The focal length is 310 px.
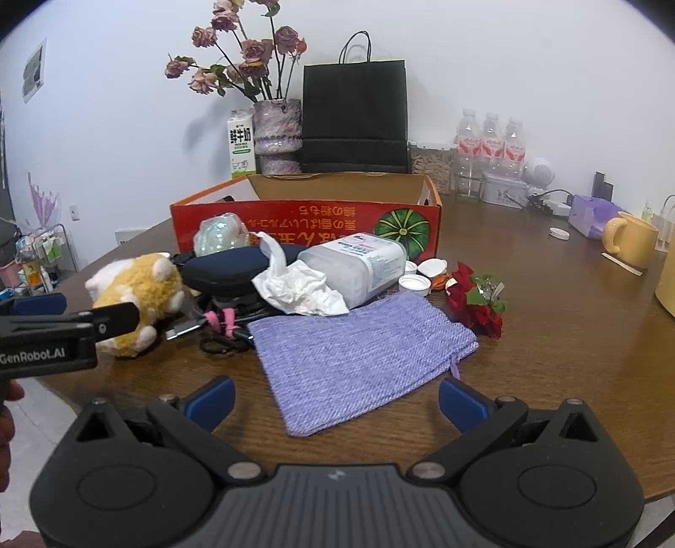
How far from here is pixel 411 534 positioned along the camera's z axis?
1.51 inches

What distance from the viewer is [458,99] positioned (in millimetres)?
640

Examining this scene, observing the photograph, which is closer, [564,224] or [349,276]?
[349,276]

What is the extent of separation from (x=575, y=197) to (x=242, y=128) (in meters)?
0.838

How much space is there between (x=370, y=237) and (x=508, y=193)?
20.34 inches

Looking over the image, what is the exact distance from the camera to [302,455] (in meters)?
0.151

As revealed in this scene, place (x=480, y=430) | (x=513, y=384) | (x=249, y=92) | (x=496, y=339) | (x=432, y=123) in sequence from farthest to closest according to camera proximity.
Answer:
(x=432, y=123) > (x=249, y=92) > (x=496, y=339) > (x=513, y=384) > (x=480, y=430)

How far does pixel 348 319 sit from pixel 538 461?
0.191m

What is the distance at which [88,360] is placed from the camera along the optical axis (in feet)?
0.374

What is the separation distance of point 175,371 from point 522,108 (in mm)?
912

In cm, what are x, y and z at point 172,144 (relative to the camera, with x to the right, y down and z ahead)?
(-58.6, -56.5, 89.3)

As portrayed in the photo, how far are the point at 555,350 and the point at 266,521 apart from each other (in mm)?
254

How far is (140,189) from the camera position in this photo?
3.338 ft

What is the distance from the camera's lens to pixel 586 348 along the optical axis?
0.207 metres

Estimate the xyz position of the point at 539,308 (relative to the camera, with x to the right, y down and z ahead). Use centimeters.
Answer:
(19.6, 0.5, 26.1)

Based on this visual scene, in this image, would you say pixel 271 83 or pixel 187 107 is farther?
pixel 187 107

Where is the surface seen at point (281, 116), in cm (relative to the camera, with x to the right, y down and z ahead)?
(-14.2, -46.6, 67.2)

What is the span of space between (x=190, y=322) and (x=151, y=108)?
110.9cm

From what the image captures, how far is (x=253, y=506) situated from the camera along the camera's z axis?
0.145 feet

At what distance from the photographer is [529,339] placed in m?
0.224

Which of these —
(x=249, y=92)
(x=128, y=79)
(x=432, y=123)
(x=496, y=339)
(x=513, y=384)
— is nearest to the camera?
(x=513, y=384)

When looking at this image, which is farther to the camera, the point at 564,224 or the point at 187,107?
the point at 187,107

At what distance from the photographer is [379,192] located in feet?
1.680
